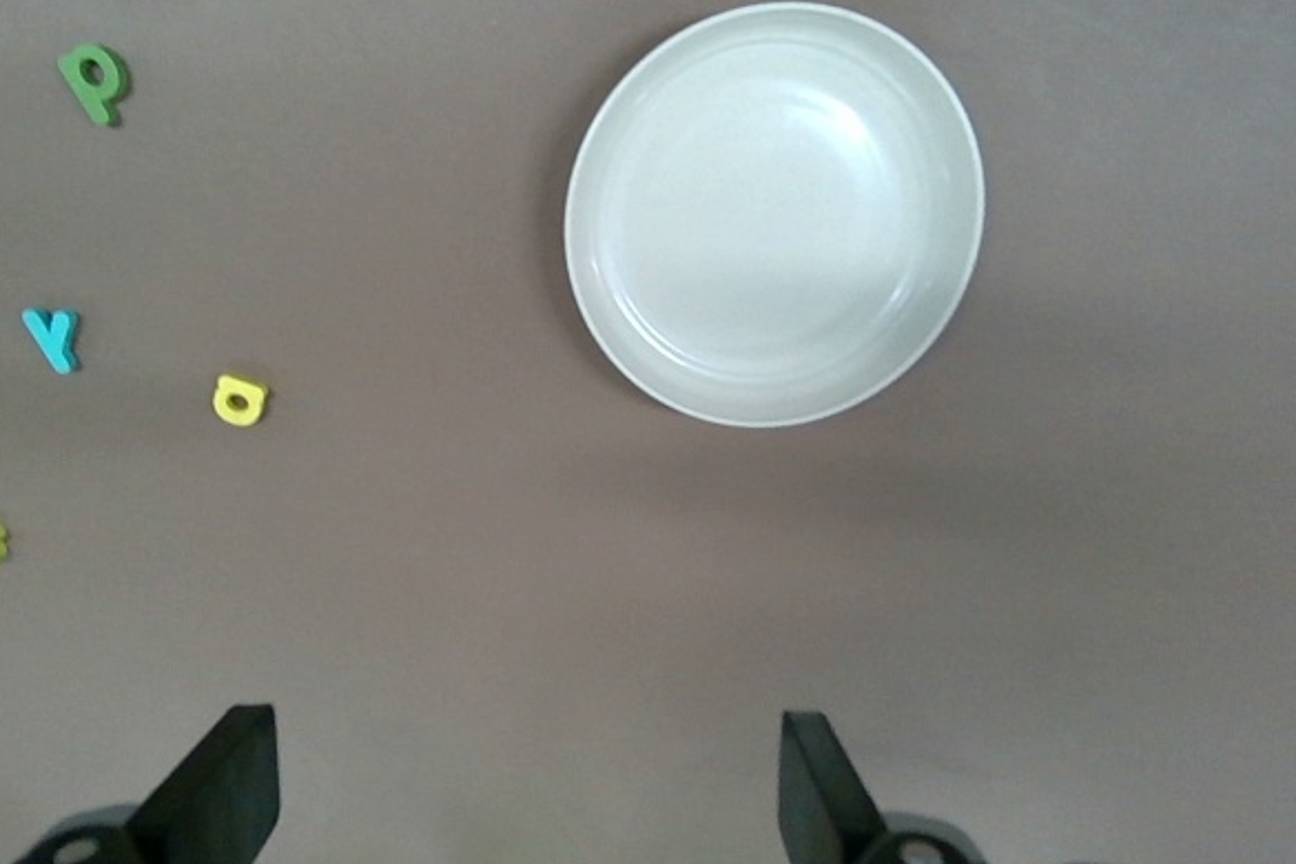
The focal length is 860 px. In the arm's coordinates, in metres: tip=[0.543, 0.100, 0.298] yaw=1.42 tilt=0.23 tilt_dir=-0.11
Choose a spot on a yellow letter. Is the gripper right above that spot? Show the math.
Yellow letter: pixel (240, 397)
Going straight down, the gripper lands at: (558, 338)
Offset right in the image ≈ -0.170 m
Offset up in the image ≈ -0.030 m
Image right, in the arm's axes = (cos(yaw), sin(yaw)) = (cos(1.42), sin(1.42)) = (0.150, 0.989)
Image up, in the arm's axes = (-sin(yaw), cos(yaw)) = (-0.989, 0.150)
Move = offset right × image right + offset up × image up = -0.170 × (0.150, 0.989) + (-0.030) × (-0.989, 0.150) = (0.004, -0.173) m
Goal = tip + move = (0.543, 0.100) + (0.004, -0.173) = (0.547, -0.073) m
Length of the move = √(0.004² + (-0.173)²) = 0.173 m
Lined up (within 0.02 m)? 0.173 ≥ 0.02, so no
